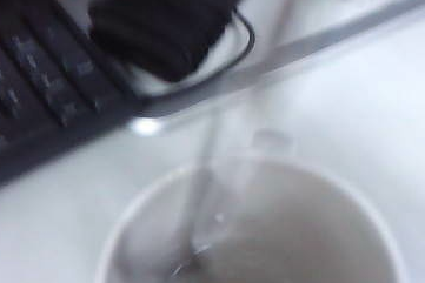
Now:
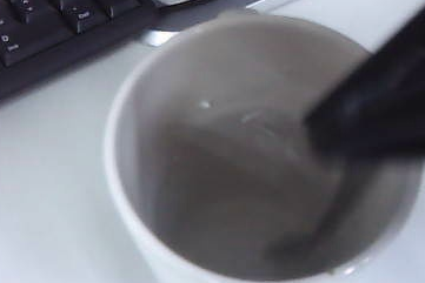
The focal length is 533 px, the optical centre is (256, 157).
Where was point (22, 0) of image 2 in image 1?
[10, 94]
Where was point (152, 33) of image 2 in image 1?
[135, 120]
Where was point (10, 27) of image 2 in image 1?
out of view
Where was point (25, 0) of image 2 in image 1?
[12, 94]
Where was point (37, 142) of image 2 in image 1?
[20, 232]
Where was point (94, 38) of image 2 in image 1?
[79, 129]
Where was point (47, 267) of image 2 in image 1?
out of view
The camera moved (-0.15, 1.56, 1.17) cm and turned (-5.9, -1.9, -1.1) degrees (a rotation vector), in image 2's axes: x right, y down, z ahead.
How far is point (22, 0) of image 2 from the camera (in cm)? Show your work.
Same point in image 1: (10, 94)
Lens distortion: small
Without the rotation = (10, 94) rotated by (5.9, 1.9, 1.1) degrees = (29, 34)
Shift in y = 34 - 0 = 34 px
Pixels from centre = 34 - 157 = -123 px
Depth = (focal length * move down - pixels from centre * move ahead) / shift = (533 * 1.56 - (-123) * 1.17) / 34 = (831.48 - (-143.91)) / 34 = 975.39 / 34 = 28.7 cm
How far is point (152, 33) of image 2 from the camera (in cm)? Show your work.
Same point in image 1: (135, 120)
Lens distortion: small
Without the rotation = (135, 120) rotated by (5.9, 1.9, 1.1) degrees = (153, 63)
Shift in y = 63 - 33 = 30 px
Pixels from centre = 63 - 157 = -94 px
Depth = (focal length * move down - pixels from centre * move ahead) / shift = (533 * 1.56 - (-94) * 1.17) / 30 = (831.48 - (-109.98)) / 30 = 941.46 / 30 = 31.4 cm
